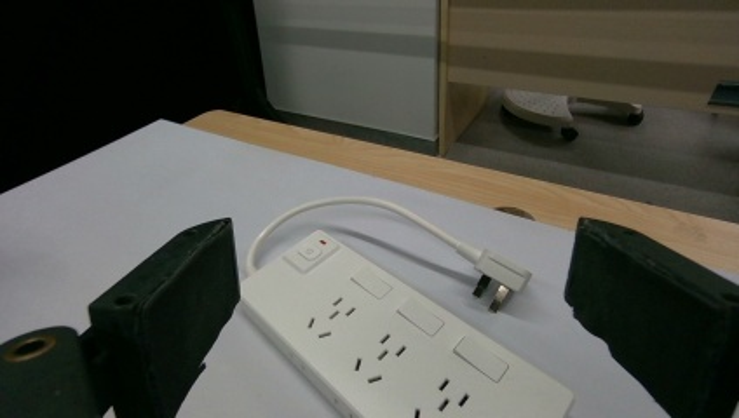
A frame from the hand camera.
Which is nearest the camera out of point (311,190) and point (623,281)?
point (623,281)
Which is nearest the camera out of point (319,107) and point (565,253)?
point (565,253)
Which is nearest the camera out of point (370,53) and point (389,375)?
point (389,375)
Can you estimate how far point (565,253) is from point (311,190) in centimetres? Number only.
25.3
Q: distance between point (623,281) and point (370,53) in centimetres? Number only.
155.6
how far is it point (389,375) to point (614,253)
Use centimetres. Number only.
16.4
